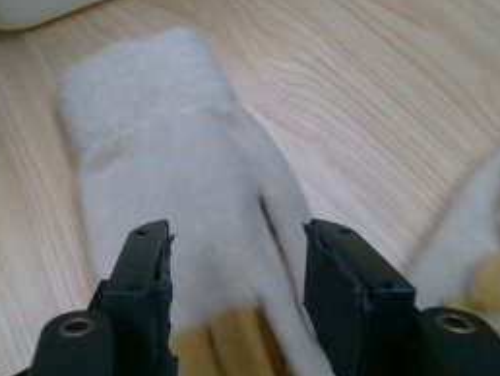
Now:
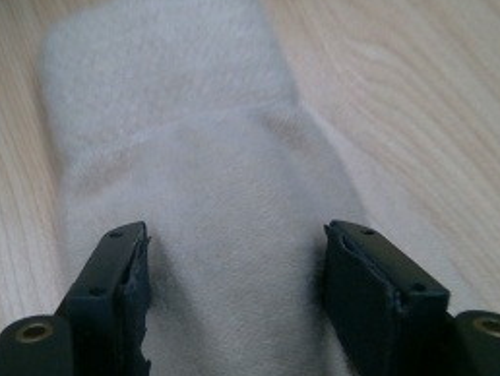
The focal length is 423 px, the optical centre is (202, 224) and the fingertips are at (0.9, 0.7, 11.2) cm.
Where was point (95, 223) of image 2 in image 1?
[104, 188]
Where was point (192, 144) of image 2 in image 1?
[164, 130]
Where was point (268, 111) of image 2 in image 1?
[213, 105]
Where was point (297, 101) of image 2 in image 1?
[234, 100]
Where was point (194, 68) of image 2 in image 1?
[162, 84]
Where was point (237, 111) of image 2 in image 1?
[192, 107]
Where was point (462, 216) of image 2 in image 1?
[361, 165]
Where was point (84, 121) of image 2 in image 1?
[91, 124]
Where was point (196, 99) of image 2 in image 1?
[165, 103]
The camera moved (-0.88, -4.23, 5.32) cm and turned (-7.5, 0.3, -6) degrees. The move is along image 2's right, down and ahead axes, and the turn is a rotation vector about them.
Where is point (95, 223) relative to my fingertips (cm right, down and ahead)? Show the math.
In image 1: (104, 188)
Lens distortion: small
Corrected for the turn = (104, 188) rotated by (7.5, -0.3, 6) degrees = (107, 121)
Disparity in y = 121 - 223 = -102 px
Pixels from centre = 121 - 224 = -103 px
Depth = (focal length * move down - pixels from centre * move ahead) / disparity = (423 * (-4.23) - (-103) * 5.32) / (-102) = (-1789.29 - (-547.96)) / (-102) = -1241.33 / (-102) = 12.2 cm
Right of the camera = (x - centre x) * depth / focal length = (95 - 202) * 12.2 / 423 = -3.1 cm
Down from the camera = (y - centre y) * depth / focal length = (223 - 224) * 12.2 / 423 = 0.0 cm
From the fingertips = (right, down, depth) - fingertips = (-3.1, 0.0, 12.2) - (0.9, 0.7, 11.2) = (-4.0, -0.7, 1.0) cm
Between the fingers? maybe
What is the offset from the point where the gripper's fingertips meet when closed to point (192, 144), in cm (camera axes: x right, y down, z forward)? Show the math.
In image 1: (164, 130)
Lens distortion: small
Corrected for the turn = (164, 130) rotated by (7.5, -0.3, 6) degrees = (174, 66)
Disparity in y = 66 - 144 = -78 px
Pixels from centre = 66 - 224 = -158 px
Depth = (focal length * move down - pixels from centre * move ahead) / disparity = (423 * (-4.23) - (-158) * 5.32) / (-78) = (-1789.29 - (-840.56)) / (-78) = -948.73 / (-78) = 12.2 cm
Right of the camera = (x - centre x) * depth / focal length = (192 - 202) * 12.2 / 423 = -0.3 cm
Down from the camera = (y - centre y) * depth / focal length = (144 - 224) * 12.2 / 423 = -2.3 cm
From the fingertips = (right, down, depth) - fingertips = (-0.3, -2.3, 12.2) - (0.9, 0.7, 11.2) = (-1.2, -3.0, 1.0) cm
Between the fingers? no
